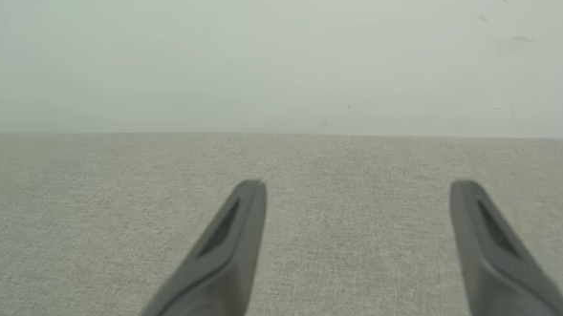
For this image, determine the depth of the surface at column 408, row 270.
a) 43.1 in b) 12.7 in c) 23.3 in
Answer: b)
Tell me how far into the scene the surface at column 104, row 214 sits, measured from the camera.
a) 52.4 in b) 92.0 in c) 17.0 in d) 29.8 in
Answer: c)
Compare the depth of the surface at column 54, row 15 and the surface at column 102, row 223. Which is farther?
a) the surface at column 54, row 15 b) the surface at column 102, row 223
Answer: a)
Compute the norm of the vector from the surface at column 104, row 214 to the surface at column 102, row 223.
Answer: 0.6 in.
Tell me the distance between the camera and the surface at column 500, row 95.
a) 93.1 in b) 48.0 in c) 24.8 in
Answer: c)
What's the spatial distance between the surface at column 256, row 4 and the surface at column 446, row 102?
a) 11.9 in b) 25.6 in c) 2.6 in d) 5.6 in
Answer: a)
Estimate, in the real 3D scene, the distance from the surface at column 408, row 270 to the surface at column 54, row 15.
a) 48.9 in b) 26.2 in
Answer: b)
